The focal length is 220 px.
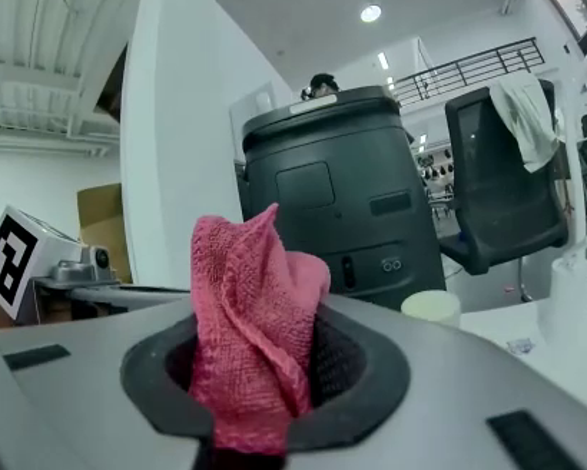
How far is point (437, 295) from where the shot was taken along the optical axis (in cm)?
30.7

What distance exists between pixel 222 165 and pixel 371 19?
5771mm

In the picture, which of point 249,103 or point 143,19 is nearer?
point 143,19

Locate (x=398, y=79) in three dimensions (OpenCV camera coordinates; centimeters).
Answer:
(310.6, -413.6, 476.3)

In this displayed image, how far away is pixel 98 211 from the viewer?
3.443ft

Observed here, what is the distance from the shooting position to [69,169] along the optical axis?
7.333ft

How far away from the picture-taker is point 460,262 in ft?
2.50

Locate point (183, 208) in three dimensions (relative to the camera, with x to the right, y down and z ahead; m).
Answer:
(-0.249, -0.053, 0.453)

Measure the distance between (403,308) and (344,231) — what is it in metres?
0.31

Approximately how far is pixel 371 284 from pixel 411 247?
5.82 inches

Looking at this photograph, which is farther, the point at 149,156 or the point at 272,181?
the point at 272,181

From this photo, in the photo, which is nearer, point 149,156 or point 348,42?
point 149,156

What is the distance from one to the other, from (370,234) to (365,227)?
0.02 meters

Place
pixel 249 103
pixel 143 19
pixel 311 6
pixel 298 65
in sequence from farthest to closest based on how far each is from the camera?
pixel 298 65 → pixel 311 6 → pixel 249 103 → pixel 143 19

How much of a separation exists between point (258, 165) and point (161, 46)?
0.46 m

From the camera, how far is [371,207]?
57.5cm

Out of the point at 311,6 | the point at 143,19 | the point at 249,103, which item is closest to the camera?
the point at 143,19

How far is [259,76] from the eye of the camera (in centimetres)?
229.2

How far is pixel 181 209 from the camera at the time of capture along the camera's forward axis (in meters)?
0.45

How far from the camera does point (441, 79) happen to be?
12.698 ft

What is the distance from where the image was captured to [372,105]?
51.6cm

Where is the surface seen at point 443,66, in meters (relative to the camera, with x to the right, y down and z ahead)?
(3.829, -3.788, 3.709)

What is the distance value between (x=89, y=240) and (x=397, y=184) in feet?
5.29
